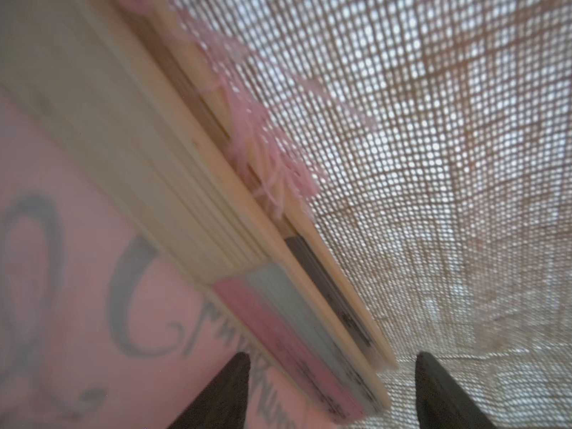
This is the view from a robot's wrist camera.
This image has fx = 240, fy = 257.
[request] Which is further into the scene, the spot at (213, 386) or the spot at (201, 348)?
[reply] spot at (201, 348)
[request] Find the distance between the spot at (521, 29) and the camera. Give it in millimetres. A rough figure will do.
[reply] 72
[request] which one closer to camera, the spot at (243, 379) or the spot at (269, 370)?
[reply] spot at (243, 379)
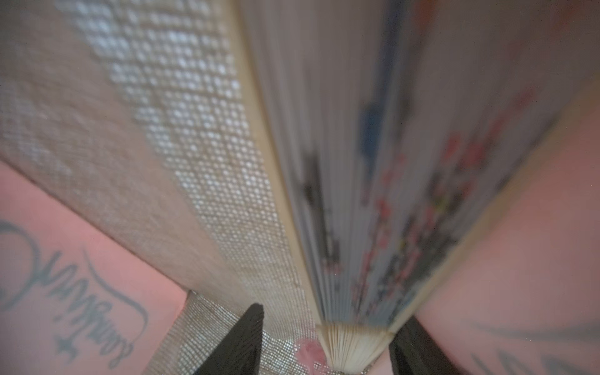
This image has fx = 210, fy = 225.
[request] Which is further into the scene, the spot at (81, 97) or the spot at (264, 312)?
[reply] spot at (264, 312)
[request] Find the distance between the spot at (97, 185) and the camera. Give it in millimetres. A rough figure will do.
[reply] 75
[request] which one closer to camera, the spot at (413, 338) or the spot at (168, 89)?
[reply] spot at (168, 89)
